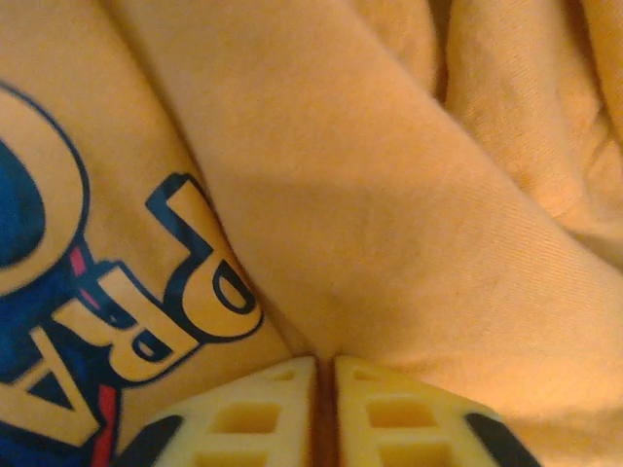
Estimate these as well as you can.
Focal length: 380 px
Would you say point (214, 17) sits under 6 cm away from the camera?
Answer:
nope
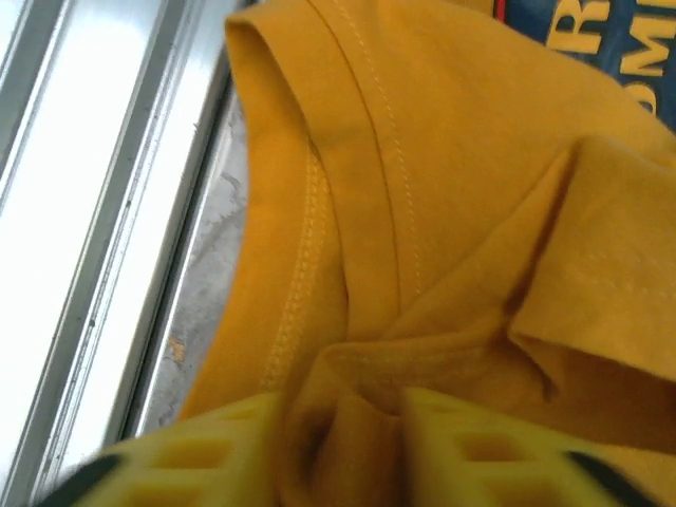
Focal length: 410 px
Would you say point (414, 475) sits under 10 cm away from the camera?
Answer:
yep
